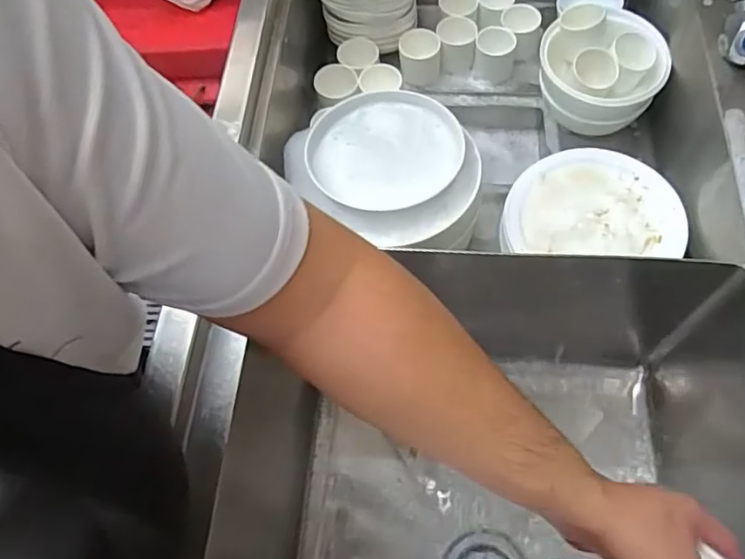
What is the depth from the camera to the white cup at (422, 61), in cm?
94.7
